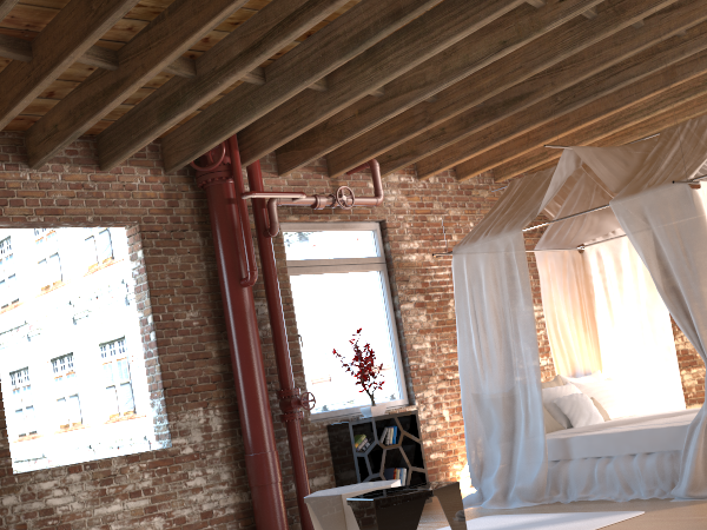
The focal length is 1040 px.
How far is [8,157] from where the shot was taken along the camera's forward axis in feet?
25.1

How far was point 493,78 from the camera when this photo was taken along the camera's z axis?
26.9ft

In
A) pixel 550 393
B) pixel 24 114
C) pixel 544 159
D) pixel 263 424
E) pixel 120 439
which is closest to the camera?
pixel 24 114

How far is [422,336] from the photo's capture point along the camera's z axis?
10.1 m

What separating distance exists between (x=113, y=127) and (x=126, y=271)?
21874 millimetres

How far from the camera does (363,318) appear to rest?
9744 millimetres

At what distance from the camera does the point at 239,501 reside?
8.32 meters

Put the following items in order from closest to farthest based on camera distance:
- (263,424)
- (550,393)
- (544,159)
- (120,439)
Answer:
1. (263,424)
2. (550,393)
3. (544,159)
4. (120,439)

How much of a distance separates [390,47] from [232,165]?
5.81 feet

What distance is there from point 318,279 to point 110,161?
2.33m

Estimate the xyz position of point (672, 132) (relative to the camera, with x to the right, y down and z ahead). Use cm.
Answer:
(242, -100, 802)

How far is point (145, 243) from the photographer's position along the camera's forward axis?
8.26 meters

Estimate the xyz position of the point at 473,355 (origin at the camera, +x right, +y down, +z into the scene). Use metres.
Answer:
(0.97, 0.73, 8.40)

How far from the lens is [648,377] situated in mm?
9320

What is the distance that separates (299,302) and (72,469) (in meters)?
2.67

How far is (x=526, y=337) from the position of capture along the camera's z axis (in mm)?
8026

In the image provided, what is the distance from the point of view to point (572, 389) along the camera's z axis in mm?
8981

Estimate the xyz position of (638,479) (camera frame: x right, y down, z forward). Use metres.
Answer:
(2.02, 1.52, 7.30)

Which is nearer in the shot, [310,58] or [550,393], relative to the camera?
[310,58]

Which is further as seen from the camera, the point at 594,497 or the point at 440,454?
the point at 440,454

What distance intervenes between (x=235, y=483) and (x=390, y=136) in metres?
3.23

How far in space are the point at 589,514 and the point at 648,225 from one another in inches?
80.1

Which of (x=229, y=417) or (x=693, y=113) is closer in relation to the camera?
(x=229, y=417)
